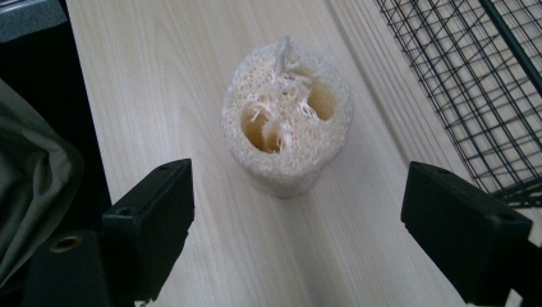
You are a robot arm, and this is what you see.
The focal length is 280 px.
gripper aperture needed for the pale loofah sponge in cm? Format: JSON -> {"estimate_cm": 6}
